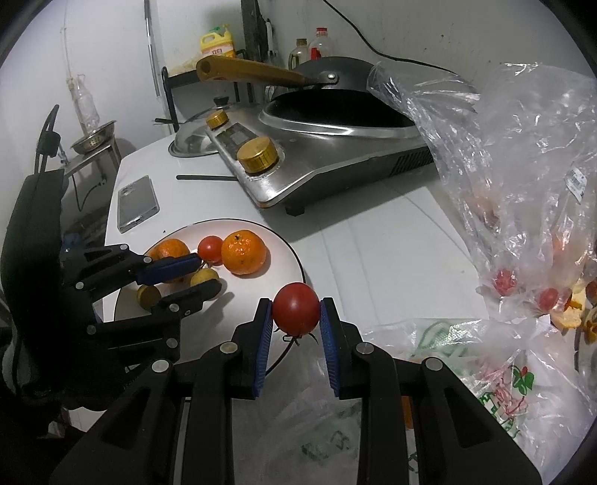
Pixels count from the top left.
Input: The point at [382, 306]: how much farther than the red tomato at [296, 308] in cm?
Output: 7.9 centimetres, approximately.
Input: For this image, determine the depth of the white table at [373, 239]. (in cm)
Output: Roughly 24.4 centimetres from the viewpoint.
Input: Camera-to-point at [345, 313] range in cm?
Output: The camera is 18.6 centimetres from the point at [345, 313].
